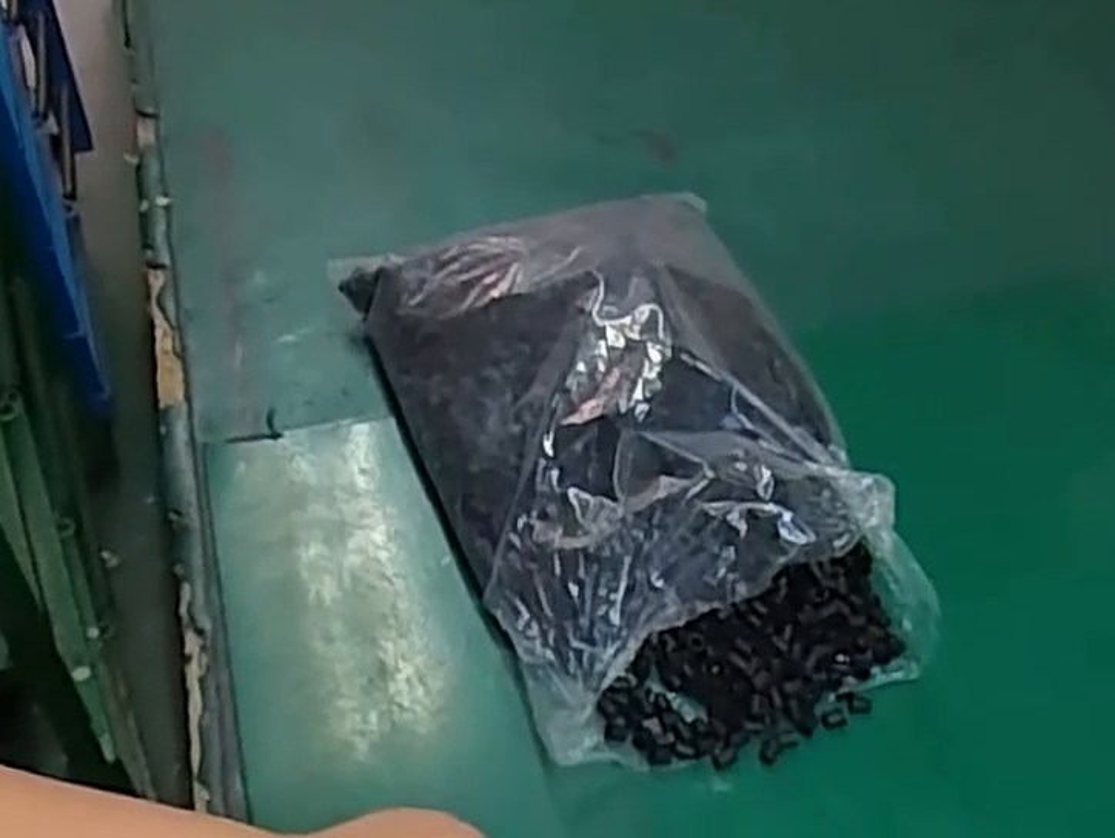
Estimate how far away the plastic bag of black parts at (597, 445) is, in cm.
51.2
